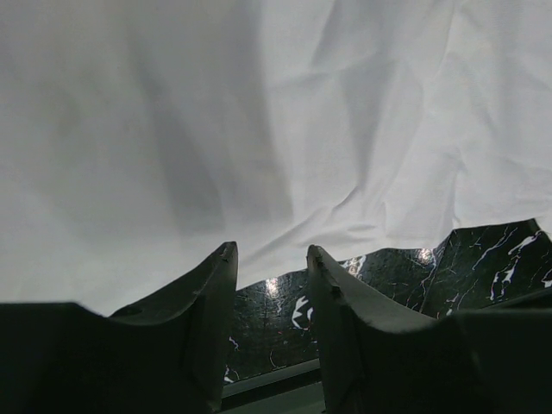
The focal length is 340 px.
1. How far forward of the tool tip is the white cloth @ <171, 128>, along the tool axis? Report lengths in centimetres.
2.3
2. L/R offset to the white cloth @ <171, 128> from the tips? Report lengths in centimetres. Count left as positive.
3.8
